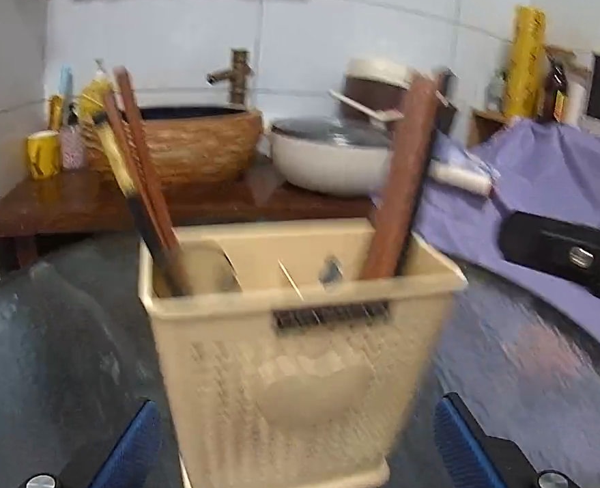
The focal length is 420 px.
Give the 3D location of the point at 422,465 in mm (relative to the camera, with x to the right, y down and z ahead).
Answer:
(88, 154, 257)

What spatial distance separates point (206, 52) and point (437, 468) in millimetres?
1076

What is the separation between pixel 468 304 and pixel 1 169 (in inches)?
36.49

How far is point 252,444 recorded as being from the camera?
0.189 meters

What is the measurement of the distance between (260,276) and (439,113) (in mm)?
139

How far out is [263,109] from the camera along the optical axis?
1.116m

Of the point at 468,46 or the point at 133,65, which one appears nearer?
the point at 133,65

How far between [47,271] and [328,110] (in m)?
0.899

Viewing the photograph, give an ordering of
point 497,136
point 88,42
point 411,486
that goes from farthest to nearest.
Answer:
point 497,136, point 88,42, point 411,486

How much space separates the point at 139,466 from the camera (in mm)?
90

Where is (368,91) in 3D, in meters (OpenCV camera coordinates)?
(0.160, -0.363, 0.942)

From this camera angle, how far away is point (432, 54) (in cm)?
114.3

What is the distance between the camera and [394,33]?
3.603 ft

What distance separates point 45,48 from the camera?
902mm

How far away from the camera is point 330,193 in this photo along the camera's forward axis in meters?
0.808

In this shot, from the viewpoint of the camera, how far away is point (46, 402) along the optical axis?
10.85 inches

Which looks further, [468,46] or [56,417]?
[468,46]

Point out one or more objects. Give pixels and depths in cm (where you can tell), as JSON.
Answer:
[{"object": "cream plastic utensil holder", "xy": [300, 374], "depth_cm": 17.5}, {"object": "round glass table", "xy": [13, 374]}]
